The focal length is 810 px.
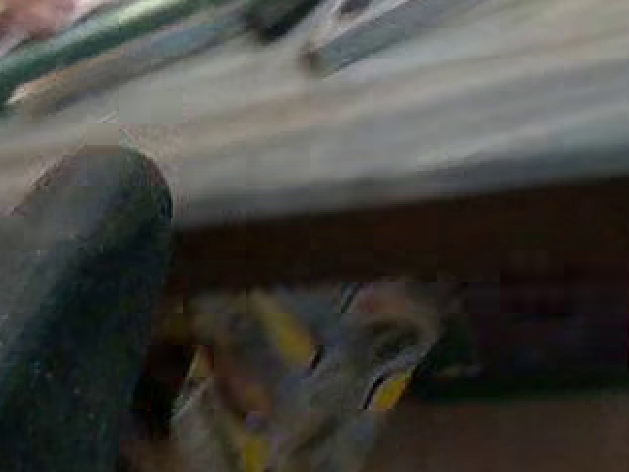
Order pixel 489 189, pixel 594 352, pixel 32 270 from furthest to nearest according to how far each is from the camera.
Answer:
pixel 594 352 → pixel 489 189 → pixel 32 270

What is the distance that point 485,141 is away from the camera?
0.305 meters

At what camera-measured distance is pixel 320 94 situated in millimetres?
371

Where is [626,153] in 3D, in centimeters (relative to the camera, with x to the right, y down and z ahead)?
(11.3, -2.9, 28.3)

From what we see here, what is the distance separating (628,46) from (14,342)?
316 millimetres

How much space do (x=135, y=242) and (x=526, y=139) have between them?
23.4cm

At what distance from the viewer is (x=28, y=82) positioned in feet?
1.525

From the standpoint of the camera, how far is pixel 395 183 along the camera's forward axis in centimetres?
31.1

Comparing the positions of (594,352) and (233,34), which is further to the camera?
(594,352)

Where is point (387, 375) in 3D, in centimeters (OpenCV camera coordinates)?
(8.5, 15.6, 92.8)

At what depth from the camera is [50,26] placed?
19.06 inches

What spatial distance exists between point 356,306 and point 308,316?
7.0 cm

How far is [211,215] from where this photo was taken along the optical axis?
0.344m

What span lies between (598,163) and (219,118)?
0.178 meters

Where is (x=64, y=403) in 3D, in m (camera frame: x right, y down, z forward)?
(-0.022, 0.015, 0.075)

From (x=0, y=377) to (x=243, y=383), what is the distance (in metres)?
0.927

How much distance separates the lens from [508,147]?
297 mm

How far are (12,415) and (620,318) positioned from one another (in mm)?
980

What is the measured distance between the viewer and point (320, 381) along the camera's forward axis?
905mm

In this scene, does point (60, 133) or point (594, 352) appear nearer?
point (60, 133)

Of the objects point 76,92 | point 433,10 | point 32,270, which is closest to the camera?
point 32,270

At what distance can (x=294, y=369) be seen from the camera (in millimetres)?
897

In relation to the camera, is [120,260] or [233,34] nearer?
[120,260]
